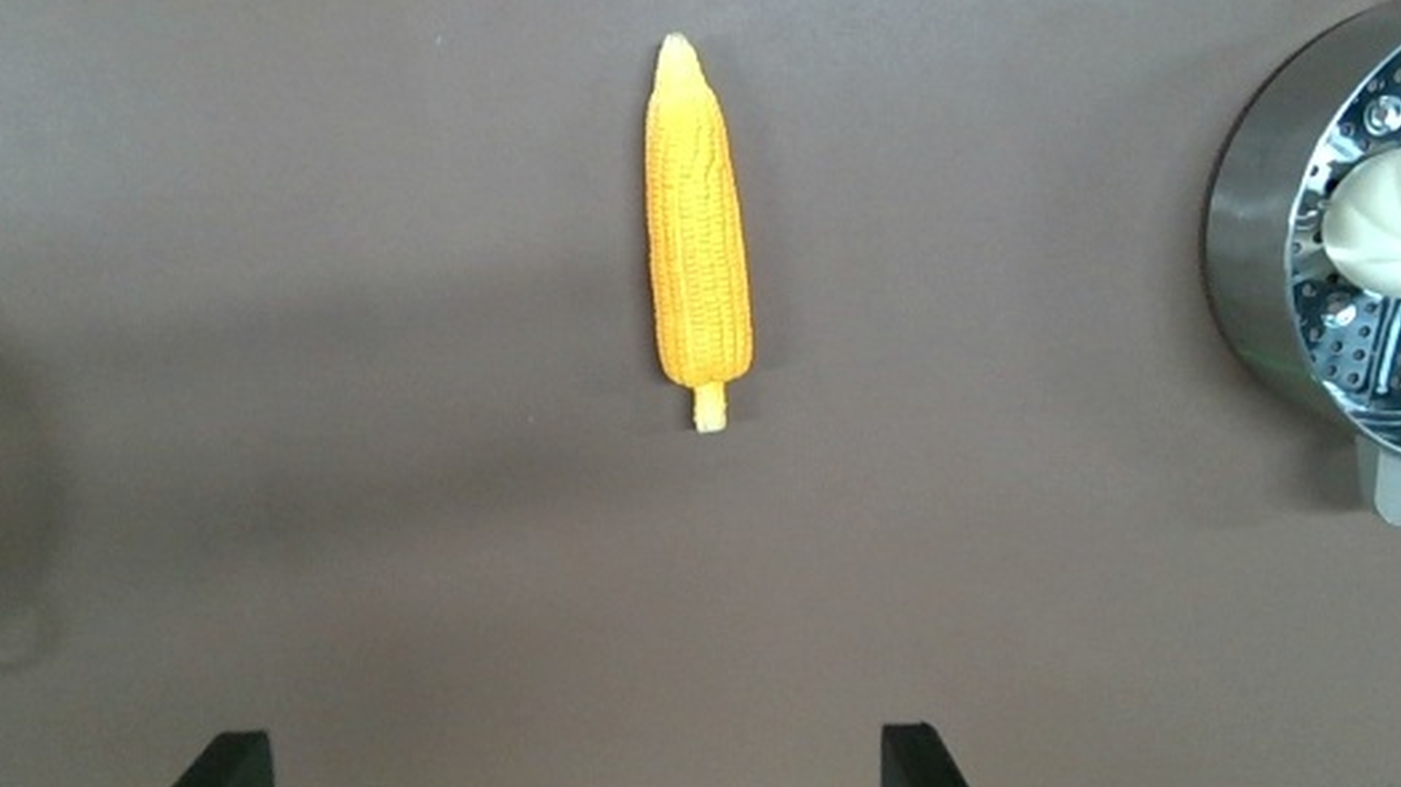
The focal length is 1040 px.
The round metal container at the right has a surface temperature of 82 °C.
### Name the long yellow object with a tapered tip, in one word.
Corn

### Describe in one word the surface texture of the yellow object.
Bumpy

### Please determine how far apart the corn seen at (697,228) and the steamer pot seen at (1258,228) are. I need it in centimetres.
28.3

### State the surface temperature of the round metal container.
The surface temperature of the round metal container is 82 °C.

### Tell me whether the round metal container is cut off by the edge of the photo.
Yes, the round metal container is cut off by the right edge of the photo.

